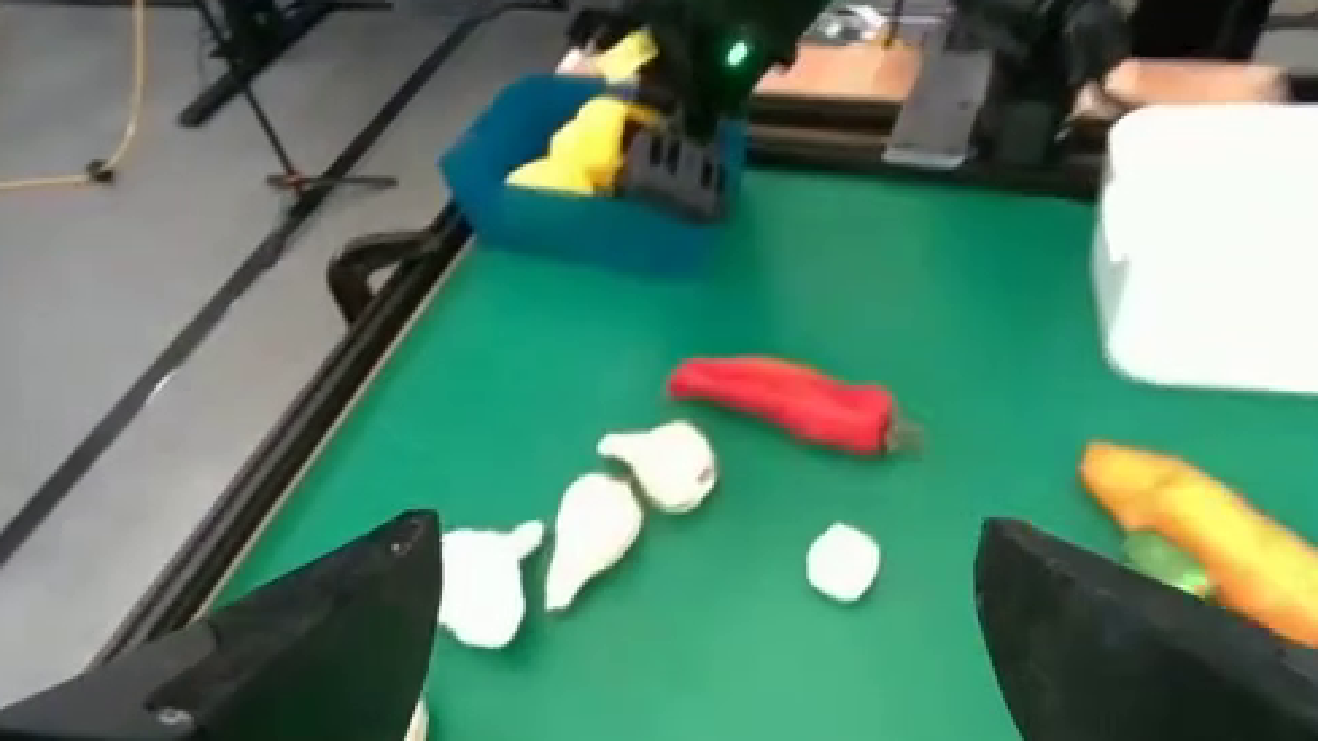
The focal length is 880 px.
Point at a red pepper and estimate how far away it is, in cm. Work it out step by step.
Pixel: (834, 413)
Edge pixels: (678, 368), (898, 429)
Size in pixels = sqrt((898 - 678)^2 + (429 - 368)^2) = 228 px
Real size ≈ 12.3 cm
Depth = focal length * real size / size in pixels = 880 * 12.3 / 228 = 47.5 cm
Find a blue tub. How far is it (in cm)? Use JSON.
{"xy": [618, 235], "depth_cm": 55.6}
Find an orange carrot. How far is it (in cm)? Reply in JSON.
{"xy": [1284, 586], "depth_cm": 35.1}
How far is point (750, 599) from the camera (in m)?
0.419
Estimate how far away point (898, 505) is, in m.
0.440
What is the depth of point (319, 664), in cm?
7.5
